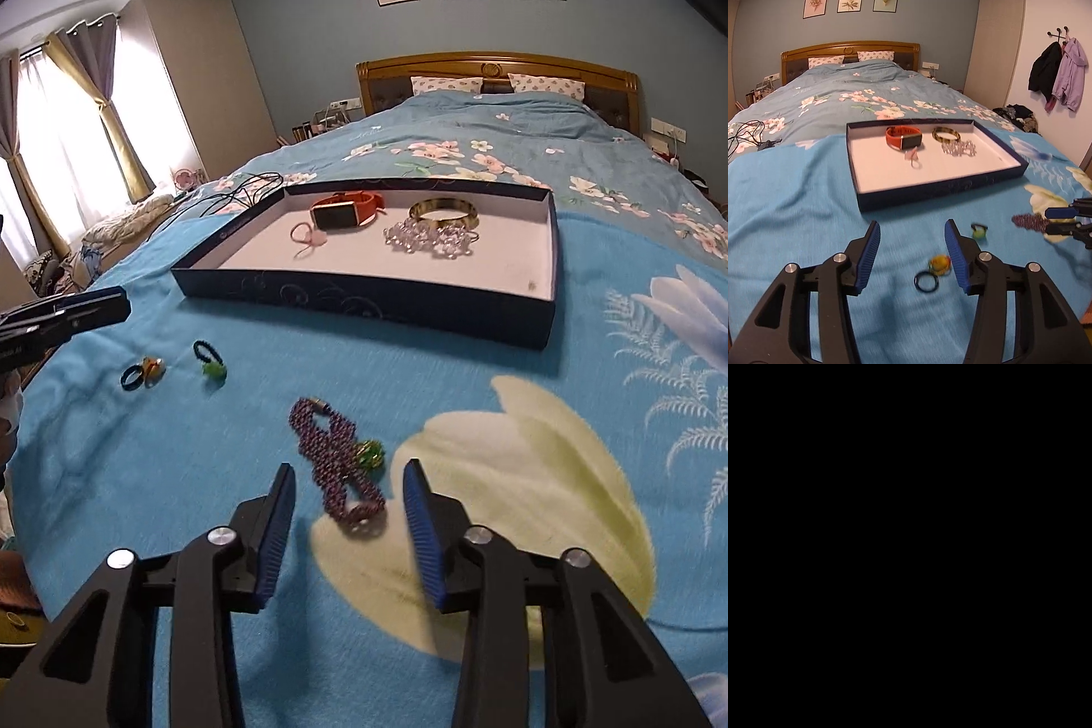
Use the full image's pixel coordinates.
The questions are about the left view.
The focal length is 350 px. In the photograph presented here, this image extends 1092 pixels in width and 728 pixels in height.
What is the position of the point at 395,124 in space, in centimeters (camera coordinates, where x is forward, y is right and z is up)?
(127.0, 15.5, 107.8)

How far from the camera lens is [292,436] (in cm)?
15.7

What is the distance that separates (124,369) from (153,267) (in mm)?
213

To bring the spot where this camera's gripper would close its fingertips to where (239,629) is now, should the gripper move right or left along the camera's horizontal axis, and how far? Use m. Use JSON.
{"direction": "left", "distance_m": 0.041}

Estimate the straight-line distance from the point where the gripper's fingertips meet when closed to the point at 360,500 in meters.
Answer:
0.010

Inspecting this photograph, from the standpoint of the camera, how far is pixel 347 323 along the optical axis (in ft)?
0.680

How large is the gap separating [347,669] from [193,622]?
0.234 feet

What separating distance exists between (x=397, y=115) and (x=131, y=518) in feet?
6.033

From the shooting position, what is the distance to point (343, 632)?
0.092 meters

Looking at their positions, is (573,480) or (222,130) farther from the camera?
(222,130)

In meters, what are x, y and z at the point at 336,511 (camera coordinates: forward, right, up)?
(0.126, -0.010, -0.057)

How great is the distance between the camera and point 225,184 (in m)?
0.993

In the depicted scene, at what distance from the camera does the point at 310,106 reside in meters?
2.133

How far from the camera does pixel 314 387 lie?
0.176m

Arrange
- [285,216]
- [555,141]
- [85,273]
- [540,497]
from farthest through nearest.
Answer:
[85,273] > [555,141] > [285,216] > [540,497]

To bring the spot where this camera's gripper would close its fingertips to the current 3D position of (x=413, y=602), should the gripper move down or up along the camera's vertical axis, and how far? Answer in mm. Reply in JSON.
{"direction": "down", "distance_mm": 35}

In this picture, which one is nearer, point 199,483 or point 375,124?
point 199,483

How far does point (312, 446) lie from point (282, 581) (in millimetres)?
62

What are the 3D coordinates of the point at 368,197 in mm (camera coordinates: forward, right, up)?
(319, 5, 169)

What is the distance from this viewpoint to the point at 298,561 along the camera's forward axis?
11.4 cm

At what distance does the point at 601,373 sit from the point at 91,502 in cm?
29.4

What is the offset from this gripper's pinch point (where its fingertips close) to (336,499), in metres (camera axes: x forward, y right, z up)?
(0.003, -0.005, -0.008)

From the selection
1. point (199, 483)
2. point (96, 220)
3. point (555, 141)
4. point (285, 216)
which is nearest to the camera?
point (199, 483)

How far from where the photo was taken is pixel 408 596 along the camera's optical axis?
98 mm

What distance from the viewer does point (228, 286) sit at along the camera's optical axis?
0.799 ft

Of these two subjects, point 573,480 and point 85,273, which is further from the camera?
point 85,273

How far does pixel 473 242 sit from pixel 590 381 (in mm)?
149
